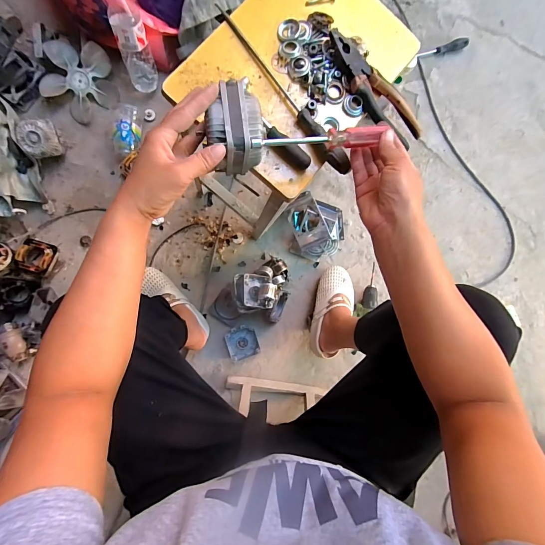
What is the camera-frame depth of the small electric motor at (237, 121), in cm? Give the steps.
Opposite edges: (230, 79), (235, 175)
Actual size parallel to the image plane ~ 11.5 cm
Size in pixels = sqrt((235 - 230)**2 + (175 - 79)**2) = 96 px
Focal length ~ 300 px
Distance = focal length * actual size / size in pixels = 300 * 11.5 / 96 = 35.9 cm
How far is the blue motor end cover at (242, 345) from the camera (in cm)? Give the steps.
Opposite edges: (235, 327), (246, 358)
Actual size parallel to the image plane ~ 9.2 cm
Size in pixels = sqrt((246 - 235)**2 + (358 - 327)**2) = 33 px
Distance = focal length * actual size / size in pixels = 300 * 9.2 / 33 = 83.6 cm
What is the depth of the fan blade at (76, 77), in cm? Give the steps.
Opposite edges: (86, 41), (86, 125)
Actual size parallel to the image plane ~ 21.8 cm
Size in pixels = 125 - 41 = 84 px
Distance = focal length * actual size / size in pixels = 300 * 21.8 / 84 = 77.9 cm
